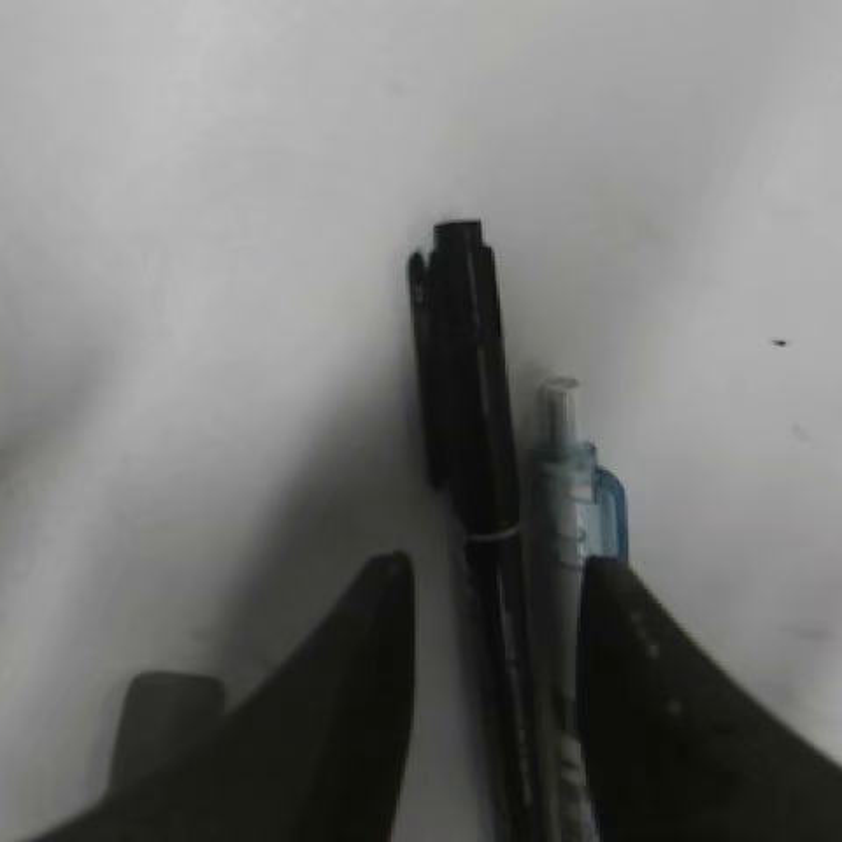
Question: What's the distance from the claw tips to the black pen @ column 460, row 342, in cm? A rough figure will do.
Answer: 4 centimetres away.

